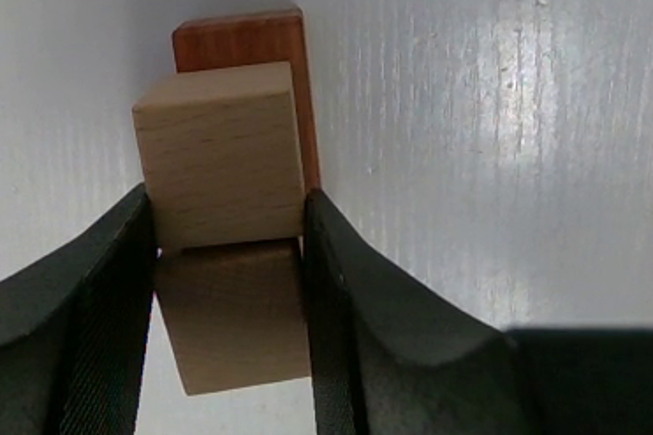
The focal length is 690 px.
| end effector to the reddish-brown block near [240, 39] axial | 0.03 metres |
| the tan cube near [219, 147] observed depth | 0.13 metres |
